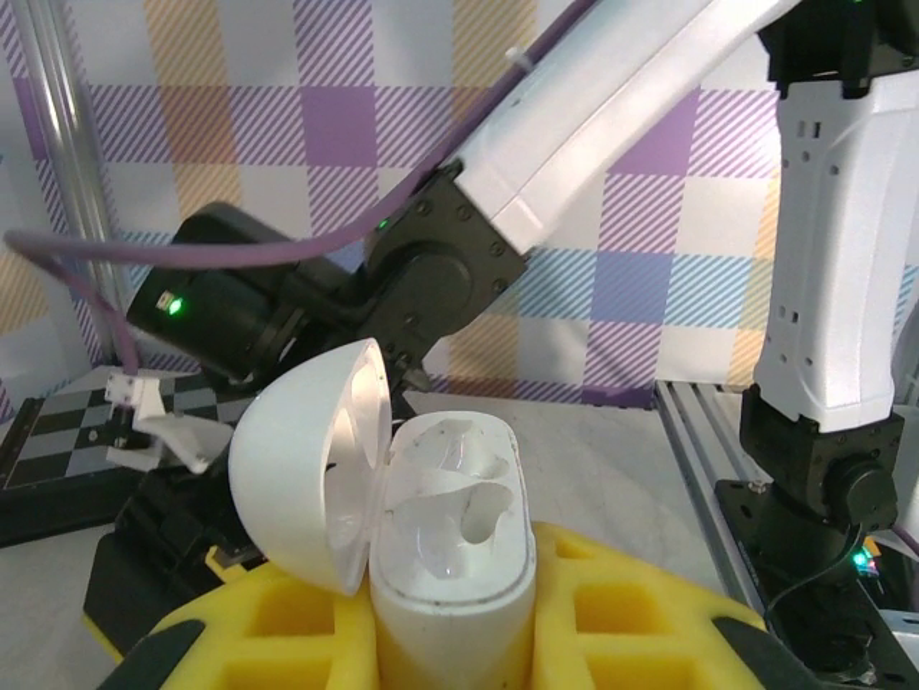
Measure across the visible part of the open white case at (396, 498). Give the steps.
Actual size ≈ 4.2 cm
Edge pixels: (267, 387), (529, 613)
Size in pixels = √((529 − 267)² + (613 − 387)²) = 346 px
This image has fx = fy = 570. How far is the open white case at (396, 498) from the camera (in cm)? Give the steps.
Depth = focal length × actual size / size in pixels = 570 × 4.2 / 346 = 6.9 cm
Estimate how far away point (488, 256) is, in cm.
24.8
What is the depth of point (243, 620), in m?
0.063
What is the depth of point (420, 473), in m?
0.080
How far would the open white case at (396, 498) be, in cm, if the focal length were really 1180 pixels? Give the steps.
Depth = focal length × actual size / size in pixels = 1180 × 4.2 / 346 = 14.3 cm
